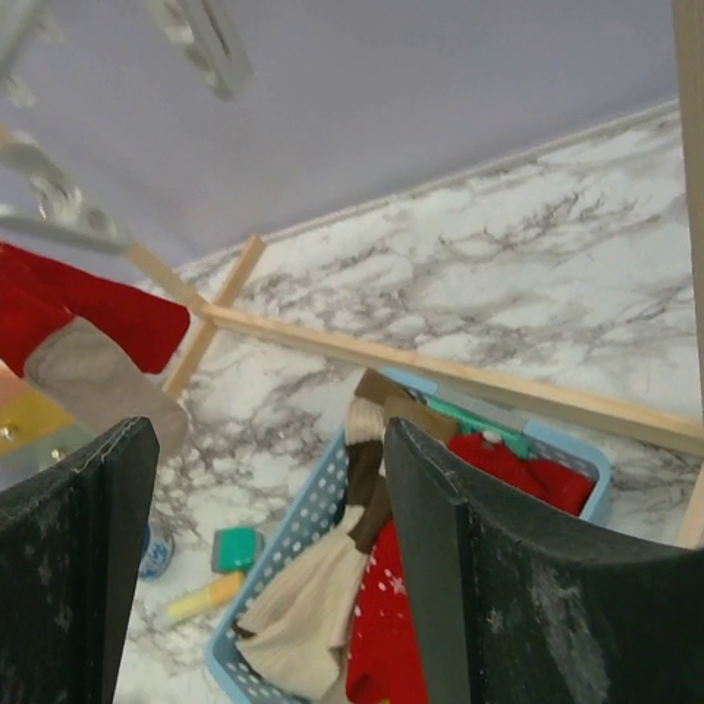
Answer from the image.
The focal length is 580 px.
With x increasing rightward, is the step dx from the image centre to the red sock at pixel (145, 323) positive?
=> no
Which way must the camera pan, right or left, for the red sock at pixel (145, 323) to leave the frame without ever passing the middle?
=> right
